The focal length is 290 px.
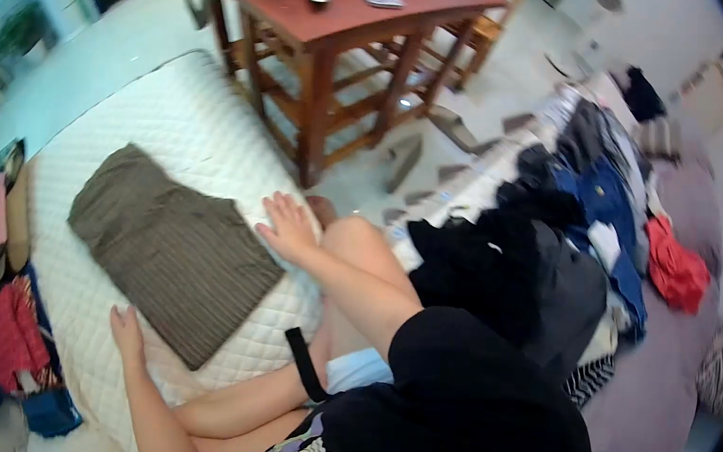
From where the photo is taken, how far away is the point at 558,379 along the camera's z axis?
1.408 feet

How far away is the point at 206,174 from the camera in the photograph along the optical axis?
0.52 m

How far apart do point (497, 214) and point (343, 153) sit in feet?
1.88

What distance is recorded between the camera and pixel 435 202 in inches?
26.02

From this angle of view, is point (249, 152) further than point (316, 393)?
Yes

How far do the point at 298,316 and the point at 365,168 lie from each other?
672mm

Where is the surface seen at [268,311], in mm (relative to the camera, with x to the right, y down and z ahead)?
(-169, 158, 497)

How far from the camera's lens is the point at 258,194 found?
21.79 inches

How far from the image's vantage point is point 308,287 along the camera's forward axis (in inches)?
20.88

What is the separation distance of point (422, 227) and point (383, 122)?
0.51 metres

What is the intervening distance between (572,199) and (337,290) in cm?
63.8

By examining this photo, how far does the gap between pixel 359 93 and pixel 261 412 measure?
1209 millimetres

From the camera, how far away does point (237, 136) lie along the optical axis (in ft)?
1.89

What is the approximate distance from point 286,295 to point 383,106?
2.214ft

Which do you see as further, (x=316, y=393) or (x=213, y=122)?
(x=213, y=122)

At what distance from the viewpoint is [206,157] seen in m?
0.54

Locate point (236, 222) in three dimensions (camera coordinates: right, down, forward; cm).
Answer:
(-23.0, -0.6, 50.2)

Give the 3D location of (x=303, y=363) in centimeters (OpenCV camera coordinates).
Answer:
(-10.4, 26.1, 49.7)

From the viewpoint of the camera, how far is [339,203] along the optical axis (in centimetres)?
105.8

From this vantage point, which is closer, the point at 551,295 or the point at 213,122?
the point at 551,295

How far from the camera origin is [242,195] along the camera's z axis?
538 millimetres
